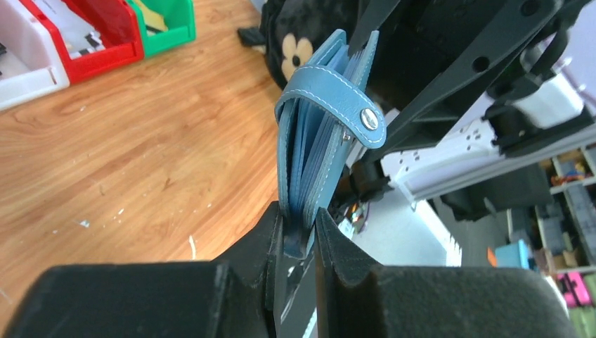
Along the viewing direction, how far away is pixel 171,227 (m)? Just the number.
0.43
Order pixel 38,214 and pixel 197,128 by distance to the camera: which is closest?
pixel 38,214
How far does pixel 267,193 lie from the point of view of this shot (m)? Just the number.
0.57
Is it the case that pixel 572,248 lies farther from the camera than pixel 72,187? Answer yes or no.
yes
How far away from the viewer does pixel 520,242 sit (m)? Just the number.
3.79
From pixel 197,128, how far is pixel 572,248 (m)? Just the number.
5.01
